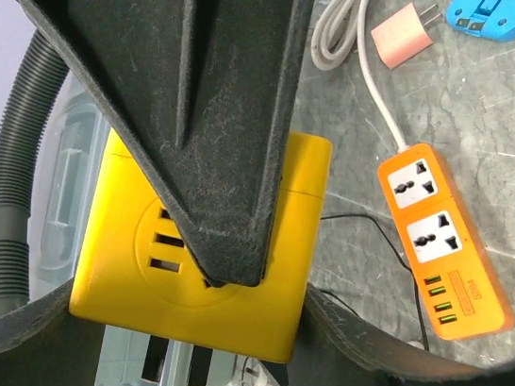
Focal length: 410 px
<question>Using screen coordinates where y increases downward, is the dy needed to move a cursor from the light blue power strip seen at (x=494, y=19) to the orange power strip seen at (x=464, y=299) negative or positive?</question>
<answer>positive</answer>
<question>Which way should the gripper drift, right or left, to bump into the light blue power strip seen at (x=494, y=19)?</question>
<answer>right</answer>
